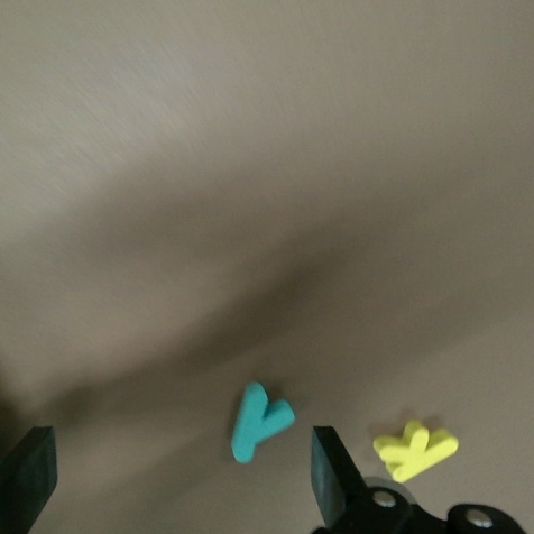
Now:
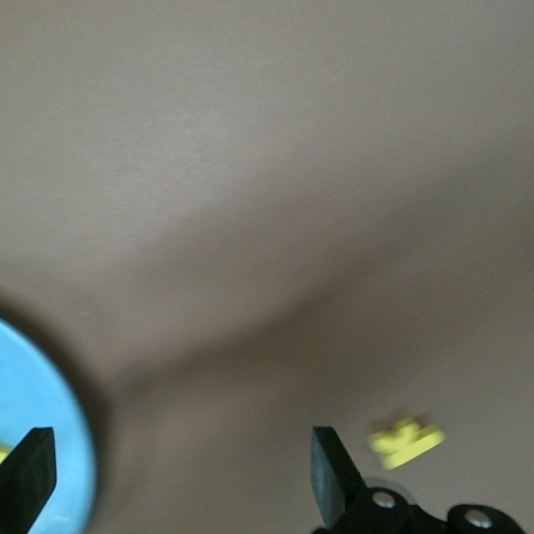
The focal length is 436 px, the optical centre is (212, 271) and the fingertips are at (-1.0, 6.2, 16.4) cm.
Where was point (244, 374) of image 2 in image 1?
[209, 371]
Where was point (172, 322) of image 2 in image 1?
[109, 300]
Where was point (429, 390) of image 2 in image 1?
[443, 385]
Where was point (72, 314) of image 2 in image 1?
out of view
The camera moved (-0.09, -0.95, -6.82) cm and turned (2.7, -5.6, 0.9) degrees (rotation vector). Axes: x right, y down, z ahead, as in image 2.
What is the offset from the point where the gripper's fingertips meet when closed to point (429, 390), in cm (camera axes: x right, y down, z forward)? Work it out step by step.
Same point in image 1: (443, 385)
Lens distortion: small
Without the rotation = (443, 385) rotated by (-2.7, 5.6, -0.9) degrees = (507, 411)
Disparity in x = 507 - 429 = 78 px
Pixels from centre = 507 - 212 = 295 px
Depth = (focal length * move right - pixels from centre * move ahead) / disparity = (436 * (-0.09) - 295 * (-6.82)) / 78 = (-39.24 - (-2011.9)) / 78 = 1972.66 / 78 = 25.3 cm
Right of the camera = (x - centre x) * depth / focal length = (429 - 212) * 25.3 / 436 = 12.6 cm
Down from the camera = (y - centre y) * depth / focal length = (390 - 271) * 25.3 / 436 = 6.9 cm
Offset = (right, down, depth) - fingertips = (12.6, 6.9, 25.3) - (-1.0, 6.2, 16.4) = (13.6, 0.7, 8.9) cm
Between the fingers? no
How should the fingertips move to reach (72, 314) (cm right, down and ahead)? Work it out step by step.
Same point in image 1: out of view, so can't triangulate
Depth ≈ 25.0 cm
Right of the camera = (x - centre x) * depth / focal length = (72 - 212) * 25.0 / 436 = -8.0 cm
Down from the camera = (y - centre y) * depth / focal length = (314 - 271) * 25.0 / 436 = 2.5 cm
Offset = (right, down, depth) - fingertips = (-8.0, 2.5, 25.0) - (-1.0, 6.2, 16.4) = (-7.0, -3.7, 8.6) cm
Between the fingers? no
